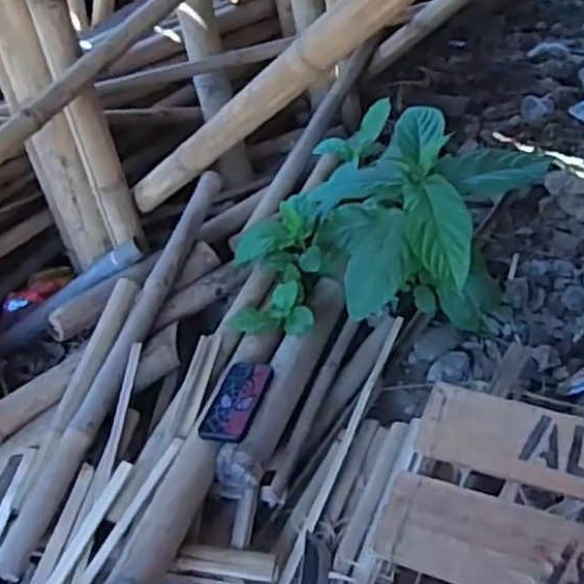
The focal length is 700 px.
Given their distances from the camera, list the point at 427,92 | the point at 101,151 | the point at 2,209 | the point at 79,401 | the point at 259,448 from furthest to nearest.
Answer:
the point at 427,92 → the point at 2,209 → the point at 101,151 → the point at 79,401 → the point at 259,448

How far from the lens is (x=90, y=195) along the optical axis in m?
1.452

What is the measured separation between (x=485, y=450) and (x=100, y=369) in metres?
0.753

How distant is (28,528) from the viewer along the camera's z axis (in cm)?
112.5

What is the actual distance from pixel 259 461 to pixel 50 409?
0.409m

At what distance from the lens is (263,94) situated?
109.3cm

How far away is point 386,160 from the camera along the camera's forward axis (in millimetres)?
1409

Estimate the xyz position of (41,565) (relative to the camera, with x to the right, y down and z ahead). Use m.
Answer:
(-0.363, 0.398, 1.050)

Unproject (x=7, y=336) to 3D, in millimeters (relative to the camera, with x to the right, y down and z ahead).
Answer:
(-617, 95, 1548)

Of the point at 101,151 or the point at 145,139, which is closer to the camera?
the point at 101,151

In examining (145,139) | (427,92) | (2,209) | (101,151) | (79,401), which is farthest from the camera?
(427,92)

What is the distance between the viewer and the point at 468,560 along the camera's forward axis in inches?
25.47

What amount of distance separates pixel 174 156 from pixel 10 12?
38.7 centimetres

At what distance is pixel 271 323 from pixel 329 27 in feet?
1.945

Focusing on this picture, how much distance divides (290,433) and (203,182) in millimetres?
602

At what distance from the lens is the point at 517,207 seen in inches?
66.11

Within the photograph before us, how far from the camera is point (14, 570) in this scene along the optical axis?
110.0 cm

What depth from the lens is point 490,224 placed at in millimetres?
1628

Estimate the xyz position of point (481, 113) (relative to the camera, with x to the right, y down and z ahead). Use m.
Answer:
(0.571, -0.540, 2.053)

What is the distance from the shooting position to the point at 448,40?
249.5 centimetres

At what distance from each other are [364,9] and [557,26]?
188.9 centimetres

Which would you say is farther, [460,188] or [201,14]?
[201,14]

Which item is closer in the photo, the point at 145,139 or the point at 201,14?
the point at 201,14
